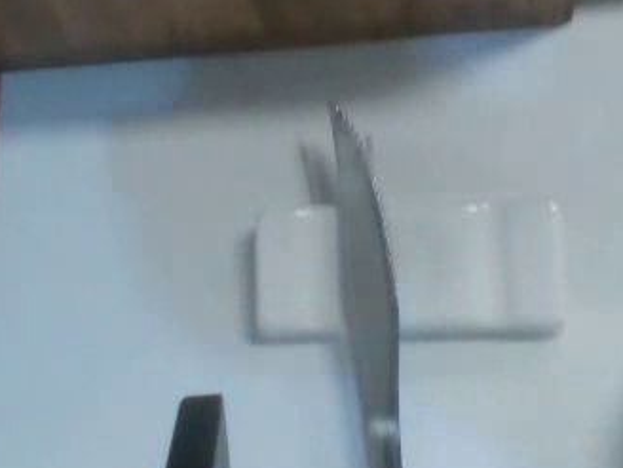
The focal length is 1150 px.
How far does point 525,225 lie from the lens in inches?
15.07

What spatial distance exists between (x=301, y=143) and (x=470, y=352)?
0.324 feet

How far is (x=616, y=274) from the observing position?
1.281ft

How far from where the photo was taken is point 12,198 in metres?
0.438

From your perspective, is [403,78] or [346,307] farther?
[403,78]

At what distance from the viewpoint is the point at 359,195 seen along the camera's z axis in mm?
391

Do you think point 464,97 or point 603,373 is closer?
point 603,373

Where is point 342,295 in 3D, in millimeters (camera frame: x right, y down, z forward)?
(11, 21, 389)

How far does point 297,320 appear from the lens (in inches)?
15.39

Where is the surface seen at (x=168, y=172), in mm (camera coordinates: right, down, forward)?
(-54, -23, 429)

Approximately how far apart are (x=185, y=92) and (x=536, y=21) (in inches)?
5.21

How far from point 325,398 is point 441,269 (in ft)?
0.197

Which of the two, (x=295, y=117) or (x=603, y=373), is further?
(x=295, y=117)

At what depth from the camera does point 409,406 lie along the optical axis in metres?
0.390

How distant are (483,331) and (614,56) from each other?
11.1cm

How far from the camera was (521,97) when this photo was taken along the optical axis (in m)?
0.413

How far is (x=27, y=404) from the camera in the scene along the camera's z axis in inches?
16.28

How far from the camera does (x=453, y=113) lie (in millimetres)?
416

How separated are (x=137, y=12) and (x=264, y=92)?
5.8 cm

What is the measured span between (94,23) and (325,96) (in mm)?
89

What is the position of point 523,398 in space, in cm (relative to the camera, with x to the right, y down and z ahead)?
(7.0, 5.4, 38.4)
